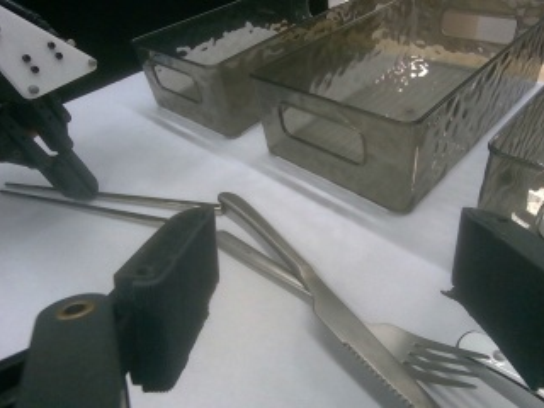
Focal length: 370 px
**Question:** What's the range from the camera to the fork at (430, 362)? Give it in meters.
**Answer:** The fork at (430, 362) sits about 0.180 m away.

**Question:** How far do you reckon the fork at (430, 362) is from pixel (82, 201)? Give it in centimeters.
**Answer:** Straight line: 30.9 cm.

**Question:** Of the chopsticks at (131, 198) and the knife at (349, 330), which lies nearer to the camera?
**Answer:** The knife is nearer.

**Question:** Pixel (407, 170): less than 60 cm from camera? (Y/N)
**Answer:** Y

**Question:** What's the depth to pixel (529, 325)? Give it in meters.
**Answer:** Pixel (529, 325) sits about 0.071 m away.

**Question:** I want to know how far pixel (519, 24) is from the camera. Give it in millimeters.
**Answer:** Estimated at 353 mm.

